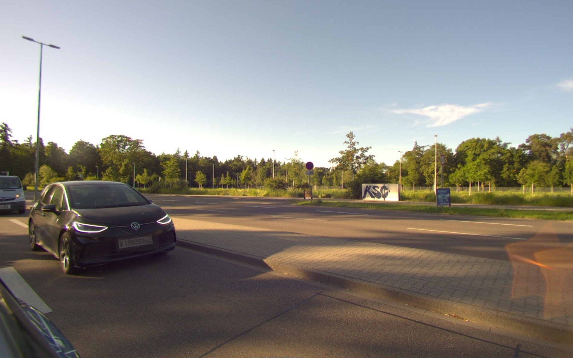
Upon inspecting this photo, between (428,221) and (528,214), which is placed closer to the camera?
(428,221)

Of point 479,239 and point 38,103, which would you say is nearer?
point 479,239

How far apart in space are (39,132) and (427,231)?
2757 cm

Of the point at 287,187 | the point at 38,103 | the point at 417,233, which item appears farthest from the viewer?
the point at 287,187

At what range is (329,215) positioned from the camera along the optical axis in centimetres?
1358

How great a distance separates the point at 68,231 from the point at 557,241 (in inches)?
421

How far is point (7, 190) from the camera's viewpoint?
1527 cm

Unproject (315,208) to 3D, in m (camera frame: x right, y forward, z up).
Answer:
(2.13, 18.94, -1.87)

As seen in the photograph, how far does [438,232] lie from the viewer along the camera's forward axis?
28.0ft

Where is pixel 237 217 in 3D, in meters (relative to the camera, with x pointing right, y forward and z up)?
(-1.98, 13.07, -1.70)

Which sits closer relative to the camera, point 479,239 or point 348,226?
point 479,239

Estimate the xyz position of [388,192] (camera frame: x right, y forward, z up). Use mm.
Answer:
(8841, 24853, -1185)

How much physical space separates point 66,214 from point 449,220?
12.3 m

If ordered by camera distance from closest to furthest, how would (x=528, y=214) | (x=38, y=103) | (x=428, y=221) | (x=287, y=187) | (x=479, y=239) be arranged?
(x=479, y=239), (x=428, y=221), (x=528, y=214), (x=38, y=103), (x=287, y=187)

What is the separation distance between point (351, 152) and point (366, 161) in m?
1.90

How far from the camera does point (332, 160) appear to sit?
29375 millimetres

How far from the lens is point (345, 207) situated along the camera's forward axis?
1877 centimetres

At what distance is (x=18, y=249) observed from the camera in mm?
6924

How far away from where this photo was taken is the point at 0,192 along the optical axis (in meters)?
14.9

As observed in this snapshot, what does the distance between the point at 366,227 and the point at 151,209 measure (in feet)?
21.4

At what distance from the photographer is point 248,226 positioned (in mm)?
10026

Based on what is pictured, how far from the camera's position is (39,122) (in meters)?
23.0

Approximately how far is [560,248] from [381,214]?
8.21 meters
